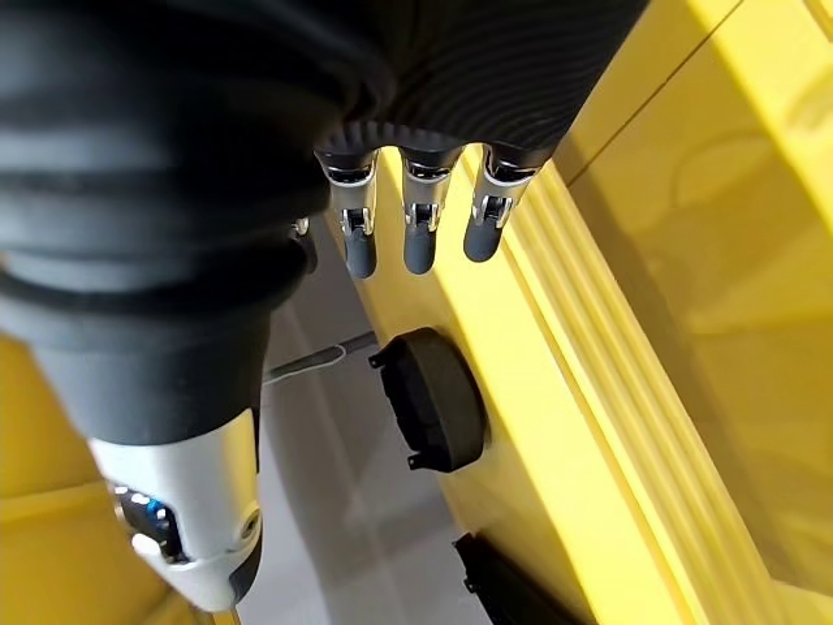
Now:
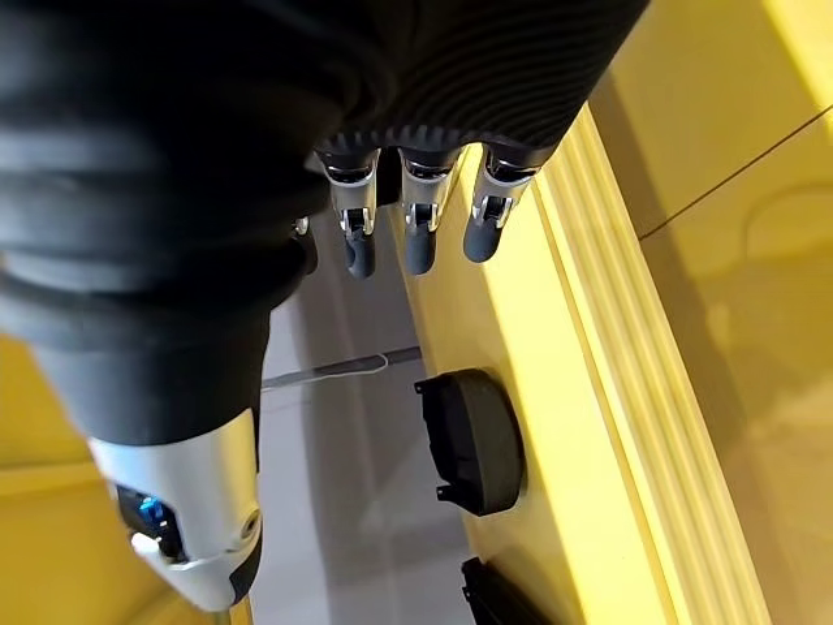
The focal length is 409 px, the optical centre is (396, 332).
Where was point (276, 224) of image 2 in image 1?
on the gripper
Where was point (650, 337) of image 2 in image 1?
[576, 259]
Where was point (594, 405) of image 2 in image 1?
[534, 334]
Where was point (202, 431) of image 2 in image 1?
on the gripper
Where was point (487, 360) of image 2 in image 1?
[435, 319]
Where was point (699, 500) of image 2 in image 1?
[643, 404]
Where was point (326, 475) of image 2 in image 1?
[301, 477]
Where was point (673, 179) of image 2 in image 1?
[585, 122]
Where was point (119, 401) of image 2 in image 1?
on the gripper
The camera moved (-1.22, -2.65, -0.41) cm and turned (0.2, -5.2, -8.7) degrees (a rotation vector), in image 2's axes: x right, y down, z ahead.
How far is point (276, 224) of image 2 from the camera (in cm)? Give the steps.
Same point in image 1: it moves with the camera, so can't triangulate
Depth by eye ≈ 5.5 cm
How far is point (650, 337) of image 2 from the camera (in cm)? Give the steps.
Same point in image 1: (576, 259)
Lens distortion: small
Without the rotation = (576, 259) rotated by (-0.2, 5.2, 8.7) degrees = (632, 289)
Disparity in y = 289 - 337 = -48 px
Pixels from centre = 289 - 332 = -43 px
Depth = (focal length × move down - pixels from centre × move ahead) / disparity = (409 × (-2.65) - (-43) × (-0.41)) / (-48) = (-1083.85 - 17.63) / (-48) = -1101.48 / (-48) = 22.9 cm
